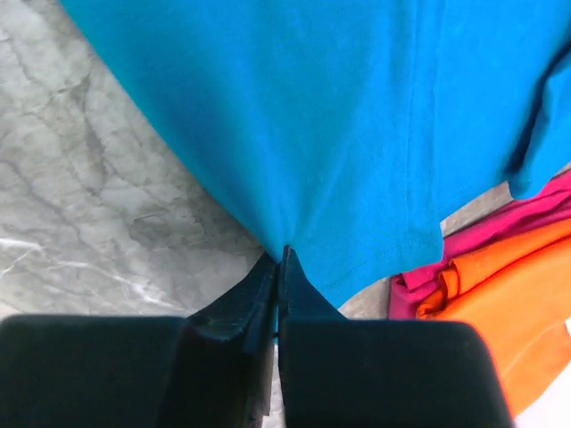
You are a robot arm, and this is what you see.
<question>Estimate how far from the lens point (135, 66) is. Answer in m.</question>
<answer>0.086 metres</answer>
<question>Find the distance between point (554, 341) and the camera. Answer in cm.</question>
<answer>31.8 centimetres</answer>
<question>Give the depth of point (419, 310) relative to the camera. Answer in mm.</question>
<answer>193 millimetres</answer>
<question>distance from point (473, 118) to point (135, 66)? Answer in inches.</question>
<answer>5.4 inches</answer>
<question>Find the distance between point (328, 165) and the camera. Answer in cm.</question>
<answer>13.3 centimetres</answer>
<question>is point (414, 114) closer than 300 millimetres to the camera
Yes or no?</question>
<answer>Yes</answer>
